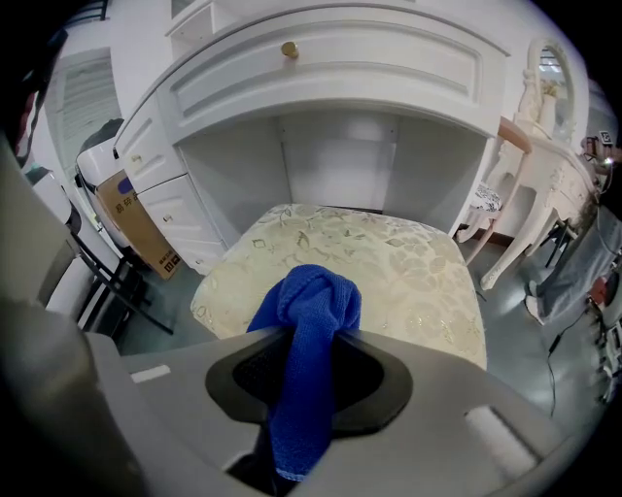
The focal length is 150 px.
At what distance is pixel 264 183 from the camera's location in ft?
1.903

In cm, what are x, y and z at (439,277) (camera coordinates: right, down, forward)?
(13.6, 2.8, 12.8)

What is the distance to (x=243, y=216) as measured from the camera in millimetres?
480

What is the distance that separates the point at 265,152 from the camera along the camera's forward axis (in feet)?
1.766

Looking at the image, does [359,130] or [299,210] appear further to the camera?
[359,130]

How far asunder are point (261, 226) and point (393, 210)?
2.074 feet

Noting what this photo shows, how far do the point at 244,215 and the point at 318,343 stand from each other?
0.503 m

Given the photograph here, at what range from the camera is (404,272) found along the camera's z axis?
13.7 cm

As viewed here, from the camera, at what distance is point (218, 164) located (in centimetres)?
32.3

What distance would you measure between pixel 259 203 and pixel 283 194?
0.823ft

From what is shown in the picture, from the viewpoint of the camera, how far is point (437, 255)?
0.147 m

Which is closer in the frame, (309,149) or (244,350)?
(244,350)

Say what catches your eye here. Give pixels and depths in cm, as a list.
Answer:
- cloth (309, 319): 9.2 cm
- seat (409, 261): 14.6 cm

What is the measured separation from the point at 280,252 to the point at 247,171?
0.449 m

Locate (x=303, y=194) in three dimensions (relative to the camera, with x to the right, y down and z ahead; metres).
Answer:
(-0.059, -0.344, 0.846)

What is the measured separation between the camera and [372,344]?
7.1 centimetres

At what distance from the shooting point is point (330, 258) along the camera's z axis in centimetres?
15.7

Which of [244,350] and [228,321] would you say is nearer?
[244,350]
